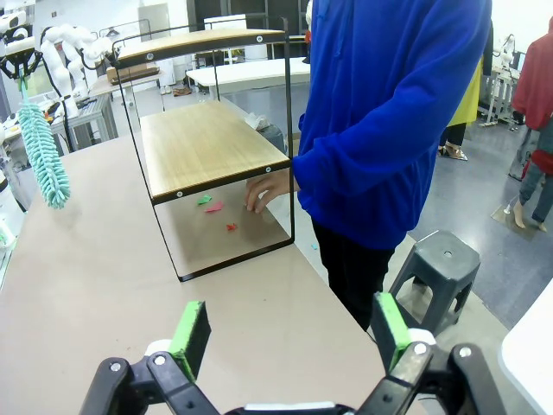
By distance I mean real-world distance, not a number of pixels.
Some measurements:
Operator: How far is the point at <380, 88> away from the point at <486, 379>?
Robot: 0.481 metres
Operator: Is the point at <403, 254> out past 4 metres from the camera?
Robot: No
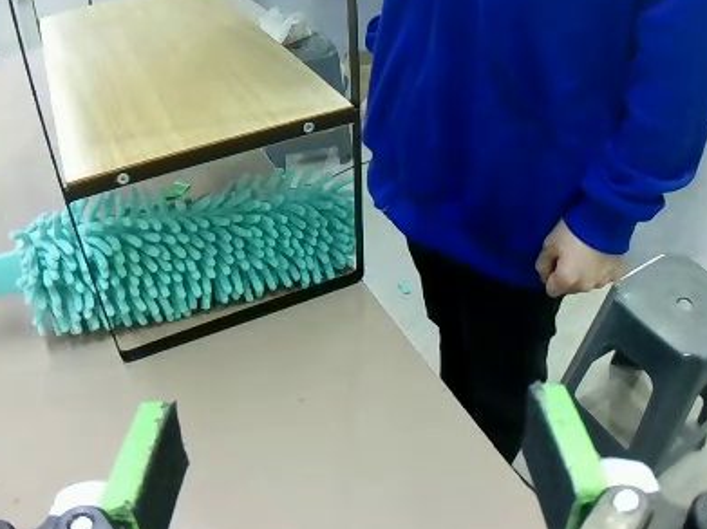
Operator: How far is the point at <228, 56> away from the point at <259, 300>?
Robot: 0.207 metres
Operator: Is the point at <297, 127> out past 0.18 metres from the camera?
Robot: Yes
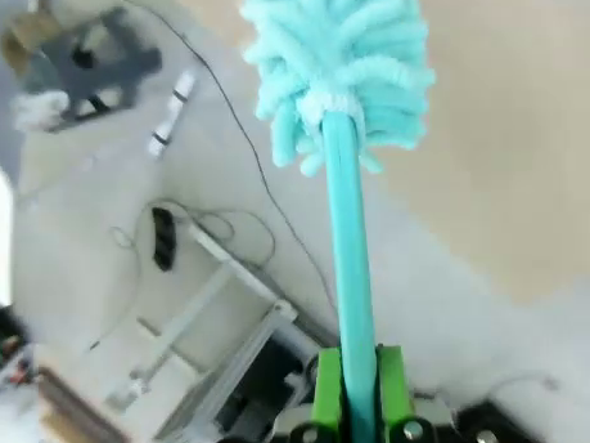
Operator: How far is the point at <102, 205> away from the point at <548, 216>?
Robot: 2.229 metres
Operator: Is the point at <548, 216> out past 0.8 metres from the camera?
Robot: No
